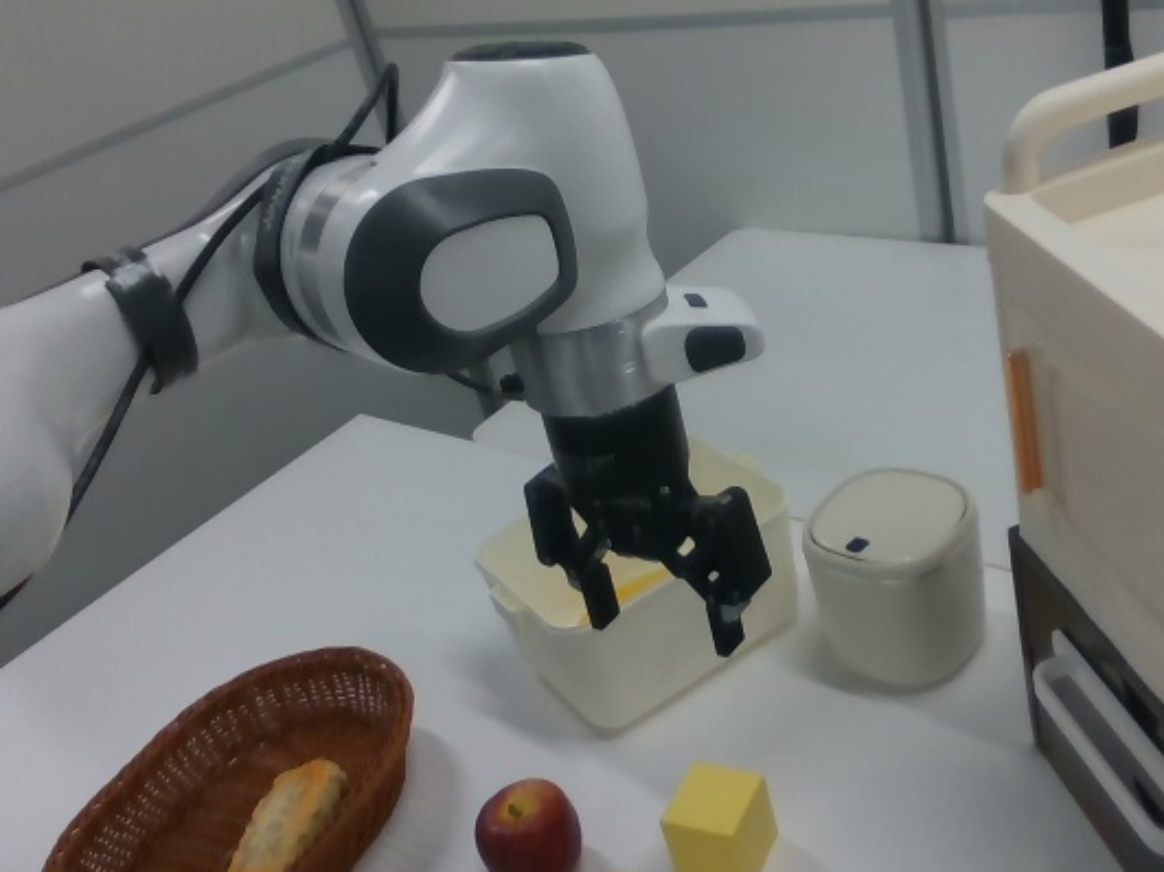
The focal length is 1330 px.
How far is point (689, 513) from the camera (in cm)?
72.8
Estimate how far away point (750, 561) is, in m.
0.74
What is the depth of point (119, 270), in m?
0.61
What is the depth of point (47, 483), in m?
0.51
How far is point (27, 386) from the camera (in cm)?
52.0
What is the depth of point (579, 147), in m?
0.62
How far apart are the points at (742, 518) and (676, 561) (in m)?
0.05
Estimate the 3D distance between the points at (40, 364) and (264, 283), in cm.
12.2
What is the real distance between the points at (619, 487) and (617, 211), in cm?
14.9
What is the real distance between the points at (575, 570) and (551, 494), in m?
0.05
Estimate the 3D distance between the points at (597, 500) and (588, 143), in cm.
19.2
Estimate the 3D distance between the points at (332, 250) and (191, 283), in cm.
9.5
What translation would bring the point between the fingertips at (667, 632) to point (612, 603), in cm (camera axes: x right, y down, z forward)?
-3.4, -1.5, 2.4
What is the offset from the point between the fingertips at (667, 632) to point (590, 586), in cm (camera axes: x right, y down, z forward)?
-4.6, -2.7, 0.4
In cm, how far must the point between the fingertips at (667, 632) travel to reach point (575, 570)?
6.6
